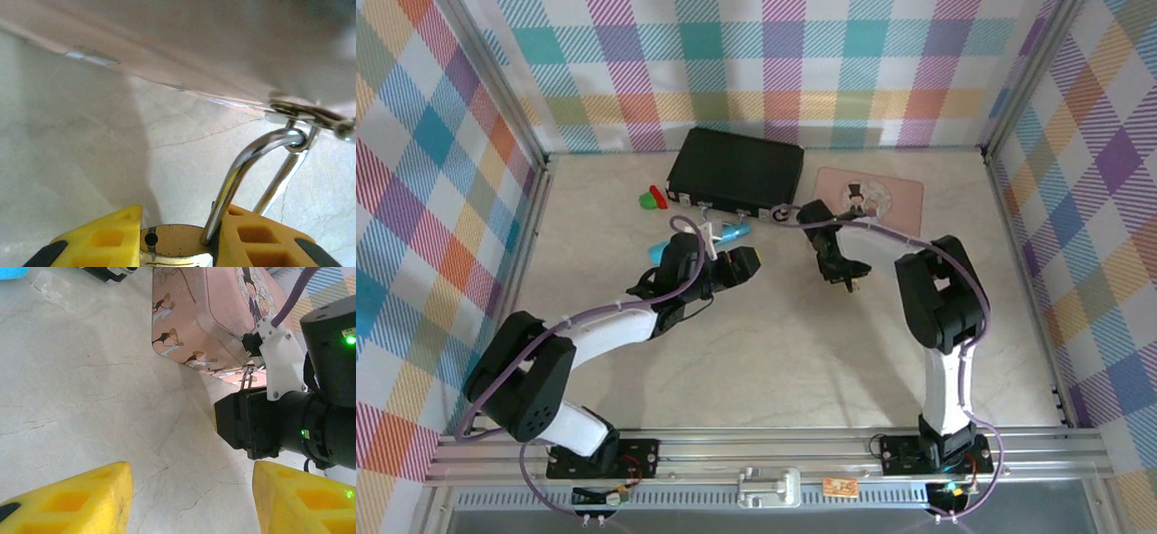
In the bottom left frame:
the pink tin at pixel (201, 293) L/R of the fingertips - Right
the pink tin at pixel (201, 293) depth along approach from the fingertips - 19.8 centimeters
